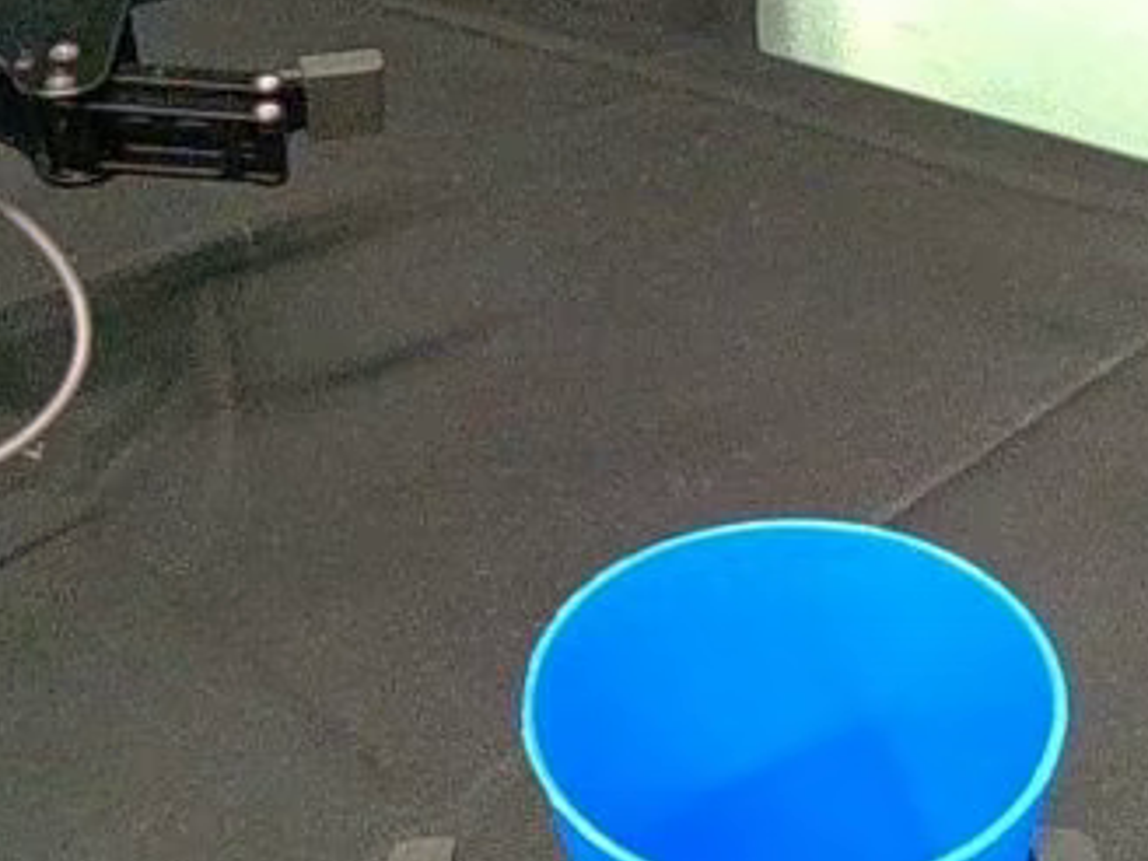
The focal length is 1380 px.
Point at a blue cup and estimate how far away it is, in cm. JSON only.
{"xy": [789, 719], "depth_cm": 20.1}
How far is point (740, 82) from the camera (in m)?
0.580
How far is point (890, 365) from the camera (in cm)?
38.0
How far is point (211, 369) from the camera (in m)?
0.408
